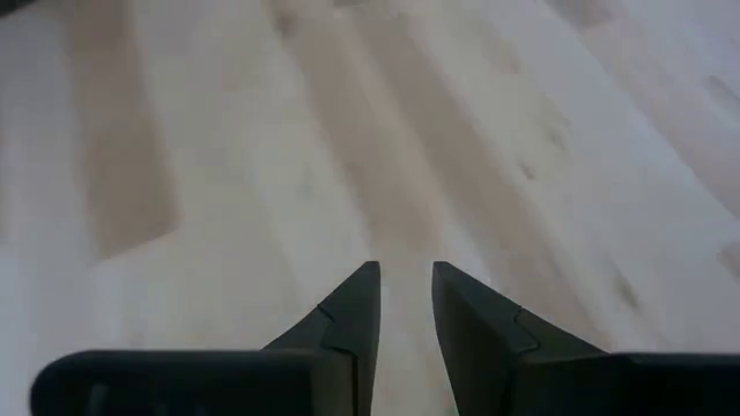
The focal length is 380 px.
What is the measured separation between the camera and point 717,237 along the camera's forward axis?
0.184 meters

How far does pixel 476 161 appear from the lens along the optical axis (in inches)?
8.05

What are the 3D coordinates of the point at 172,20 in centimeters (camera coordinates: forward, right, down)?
(25.3, -13.5, -12.9)

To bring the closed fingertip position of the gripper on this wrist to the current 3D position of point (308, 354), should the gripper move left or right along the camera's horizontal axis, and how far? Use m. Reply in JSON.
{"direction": "left", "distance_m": 0.017}

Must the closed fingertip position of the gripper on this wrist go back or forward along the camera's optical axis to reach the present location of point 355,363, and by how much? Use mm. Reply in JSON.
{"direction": "back", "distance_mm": 50}

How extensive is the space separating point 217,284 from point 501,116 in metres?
0.178

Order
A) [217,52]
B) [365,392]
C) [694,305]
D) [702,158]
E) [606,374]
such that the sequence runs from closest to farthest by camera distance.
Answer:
[606,374] → [365,392] → [694,305] → [702,158] → [217,52]

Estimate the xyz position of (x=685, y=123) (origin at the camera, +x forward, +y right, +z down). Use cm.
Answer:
(21.0, 17.8, -4.9)

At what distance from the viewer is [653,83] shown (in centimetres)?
22.2

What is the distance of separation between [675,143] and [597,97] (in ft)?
0.158

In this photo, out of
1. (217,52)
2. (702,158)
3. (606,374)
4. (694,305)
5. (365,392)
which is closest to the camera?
(606,374)

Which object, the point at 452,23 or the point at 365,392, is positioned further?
the point at 452,23

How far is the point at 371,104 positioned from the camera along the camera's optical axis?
0.726ft

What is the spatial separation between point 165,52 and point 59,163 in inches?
3.65

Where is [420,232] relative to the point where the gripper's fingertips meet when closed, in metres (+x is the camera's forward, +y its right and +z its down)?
(0.081, 0.014, -0.007)

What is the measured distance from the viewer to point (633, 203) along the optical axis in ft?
0.631

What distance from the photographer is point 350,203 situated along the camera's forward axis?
0.645 feet

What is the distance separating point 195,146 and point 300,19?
0.365 ft

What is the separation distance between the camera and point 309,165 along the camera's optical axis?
20.6cm

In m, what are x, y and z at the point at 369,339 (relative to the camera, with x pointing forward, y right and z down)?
(0.074, 0.000, 0.025)

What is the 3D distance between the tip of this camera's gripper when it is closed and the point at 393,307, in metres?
0.072

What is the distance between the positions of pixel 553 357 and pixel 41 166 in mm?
269

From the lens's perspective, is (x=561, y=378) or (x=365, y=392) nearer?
(x=561, y=378)

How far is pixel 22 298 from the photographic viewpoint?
0.597 feet

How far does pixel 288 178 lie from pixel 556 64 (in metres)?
0.177

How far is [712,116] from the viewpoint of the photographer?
0.212 m
